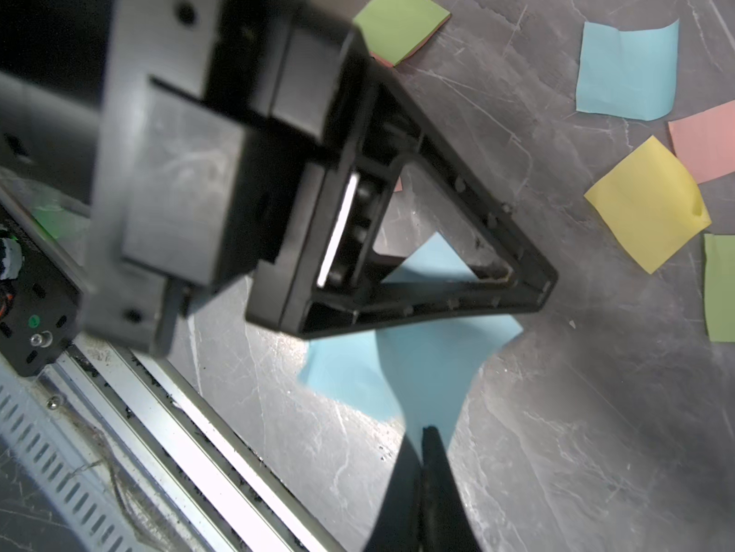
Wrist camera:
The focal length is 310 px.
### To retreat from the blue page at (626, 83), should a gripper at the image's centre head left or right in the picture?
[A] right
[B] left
[B] left

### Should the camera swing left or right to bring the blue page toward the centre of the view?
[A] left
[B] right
[B] right

